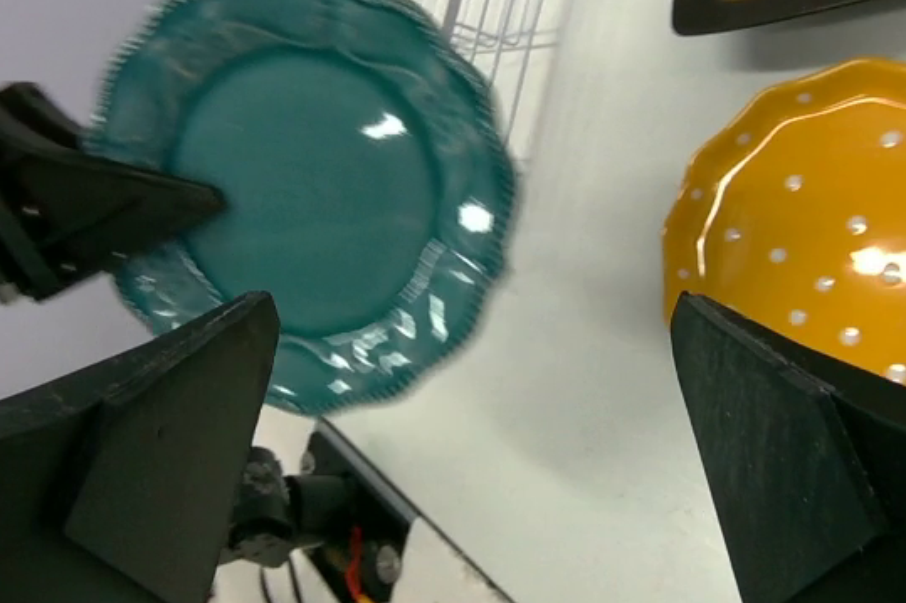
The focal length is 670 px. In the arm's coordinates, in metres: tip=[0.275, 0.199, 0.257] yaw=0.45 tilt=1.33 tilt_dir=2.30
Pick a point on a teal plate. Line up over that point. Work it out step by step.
Teal plate: pixel (298, 89)
Spot straight below the gripper: (888, 380)
Error right in the picture ~ -0.134 m
Error up in the picture ~ 0.121 m
Picture right, in the arm's axes = (cos(yaw), sin(yaw)) = (cos(0.45), sin(0.45)) = (0.900, 0.435)
Picture up, in the arm's axes = (-sin(yaw), cos(yaw)) = (-0.435, 0.900)
Move = error right * picture right + error up * picture up = -0.134 * (0.900, 0.435) + 0.121 * (-0.435, 0.900) = (-0.173, 0.051) m
New position = tip + move = (0.275, 0.199) + (-0.173, 0.051) = (0.102, 0.250) m
Length of the move = sqrt((-0.173)**2 + 0.051**2) = 0.180 m
Lined up to begin with (within 0.02 m)? 0.180 >= 0.02, so no
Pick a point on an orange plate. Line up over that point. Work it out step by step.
Orange plate: pixel (842, 215)
Spot straight below the gripper: (888, 380)
Error right in the picture ~ -0.004 m
Error up in the picture ~ 0.081 m
Picture right, in the arm's axes = (cos(yaw), sin(yaw)) = (cos(0.45), sin(0.45)) = (0.900, 0.435)
Picture up, in the arm's axes = (-sin(yaw), cos(yaw)) = (-0.435, 0.900)
Move = error right * picture right + error up * picture up = -0.004 * (0.900, 0.435) + 0.081 * (-0.435, 0.900) = (-0.039, 0.071) m
New position = tip + move = (0.275, 0.199) + (-0.039, 0.071) = (0.236, 0.270) m
Length of the move = sqrt((-0.039)**2 + 0.071**2) = 0.081 m
Lined up to begin with (within 0.02 m)? 0.081 >= 0.02, so no
